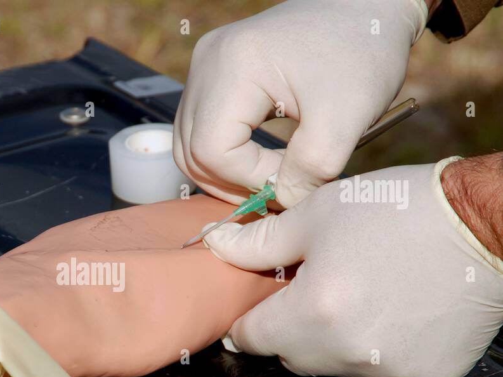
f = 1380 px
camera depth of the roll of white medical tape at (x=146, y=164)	103.8 cm.
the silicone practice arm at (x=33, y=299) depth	84.9 cm.
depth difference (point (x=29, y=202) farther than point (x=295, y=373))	15.0 cm.
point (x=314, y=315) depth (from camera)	87.7 cm.
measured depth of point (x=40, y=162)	111.0 cm.
